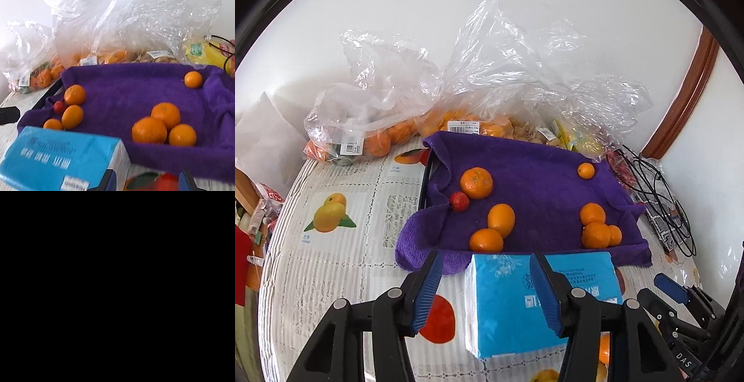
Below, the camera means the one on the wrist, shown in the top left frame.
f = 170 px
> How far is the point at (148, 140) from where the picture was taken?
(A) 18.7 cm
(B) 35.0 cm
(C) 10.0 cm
A
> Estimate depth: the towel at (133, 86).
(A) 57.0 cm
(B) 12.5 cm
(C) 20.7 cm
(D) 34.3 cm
D
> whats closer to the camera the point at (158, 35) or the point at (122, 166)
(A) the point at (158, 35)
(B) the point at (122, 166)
B
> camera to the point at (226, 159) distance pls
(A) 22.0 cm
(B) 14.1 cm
B
